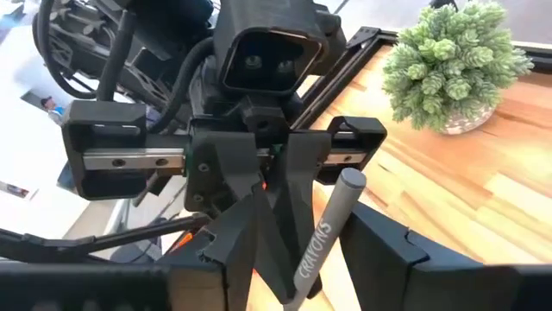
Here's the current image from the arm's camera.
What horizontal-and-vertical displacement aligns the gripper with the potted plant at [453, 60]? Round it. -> right: 17 centimeters, up: 5 centimeters
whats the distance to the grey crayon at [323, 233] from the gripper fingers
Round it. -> 2 centimeters
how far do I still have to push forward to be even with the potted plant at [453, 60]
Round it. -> 21 centimeters
